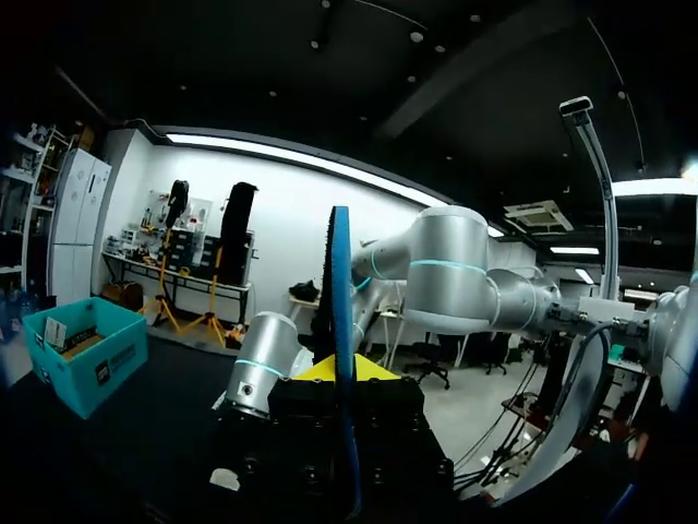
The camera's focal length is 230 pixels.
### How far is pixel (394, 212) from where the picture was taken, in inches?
Looks like 139.2 in.

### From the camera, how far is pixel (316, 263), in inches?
Depth: 125.1 in.

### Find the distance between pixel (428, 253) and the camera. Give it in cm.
Depth: 30.6 cm.

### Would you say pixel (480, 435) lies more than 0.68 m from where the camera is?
yep

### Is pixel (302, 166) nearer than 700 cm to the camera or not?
yep

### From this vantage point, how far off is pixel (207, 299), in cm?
The camera is 277.9 cm from pixel (207, 299).

